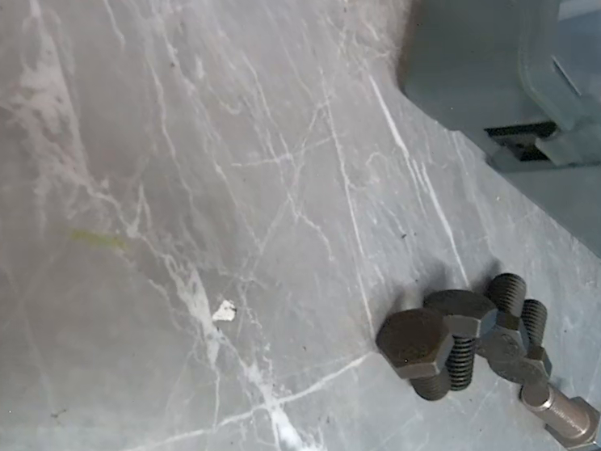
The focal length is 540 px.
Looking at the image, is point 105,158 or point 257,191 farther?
point 257,191

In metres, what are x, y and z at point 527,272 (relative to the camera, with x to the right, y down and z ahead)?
(0.107, 0.023, 0.283)

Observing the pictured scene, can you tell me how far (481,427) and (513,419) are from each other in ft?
0.103

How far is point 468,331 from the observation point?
206 millimetres

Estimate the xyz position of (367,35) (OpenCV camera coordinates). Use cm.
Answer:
(2.0, -5.8, 19.2)

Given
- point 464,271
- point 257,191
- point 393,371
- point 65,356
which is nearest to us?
point 65,356

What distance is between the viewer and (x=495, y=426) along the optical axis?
26.7cm

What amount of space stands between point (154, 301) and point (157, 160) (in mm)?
33

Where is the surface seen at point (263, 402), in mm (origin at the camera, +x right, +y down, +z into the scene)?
(-12, 50, 161)

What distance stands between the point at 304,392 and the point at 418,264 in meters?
0.070

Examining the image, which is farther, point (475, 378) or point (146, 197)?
point (475, 378)

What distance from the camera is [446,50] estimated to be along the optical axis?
188mm

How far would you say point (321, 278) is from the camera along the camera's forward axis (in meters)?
0.178

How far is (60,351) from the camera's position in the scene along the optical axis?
0.381 feet

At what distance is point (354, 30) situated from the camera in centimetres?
18.6

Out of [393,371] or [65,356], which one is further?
[393,371]

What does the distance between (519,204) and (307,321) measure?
0.143m

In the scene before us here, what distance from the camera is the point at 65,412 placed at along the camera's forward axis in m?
0.117

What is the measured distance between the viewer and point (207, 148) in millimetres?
145

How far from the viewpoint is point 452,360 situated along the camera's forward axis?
212mm

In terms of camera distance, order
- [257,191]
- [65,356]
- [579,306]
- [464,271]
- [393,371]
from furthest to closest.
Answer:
[579,306] → [464,271] → [393,371] → [257,191] → [65,356]

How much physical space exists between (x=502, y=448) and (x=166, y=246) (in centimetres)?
21.2
